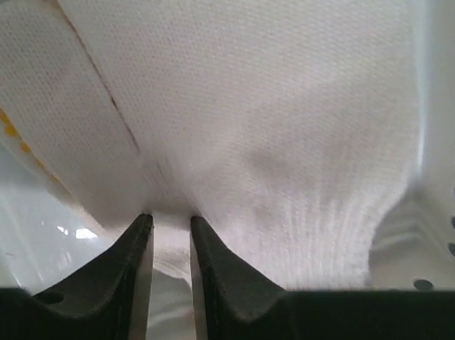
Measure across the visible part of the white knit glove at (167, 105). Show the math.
Actual size ≈ 14.2 cm
Edges: (0, 105), (416, 105)
Size in pixels = 416 - 0 = 416 px
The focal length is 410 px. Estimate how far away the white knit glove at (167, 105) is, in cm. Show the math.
Distance from the camera = focal length * actual size / size in pixels = 410 * 14.2 / 416 = 14.0 cm
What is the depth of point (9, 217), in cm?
15.6
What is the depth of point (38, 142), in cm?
13.3
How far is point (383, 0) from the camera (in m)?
0.131
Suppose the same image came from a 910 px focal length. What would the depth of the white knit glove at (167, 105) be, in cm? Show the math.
Distance from the camera = focal length * actual size / size in pixels = 910 * 14.2 / 416 = 31.1 cm
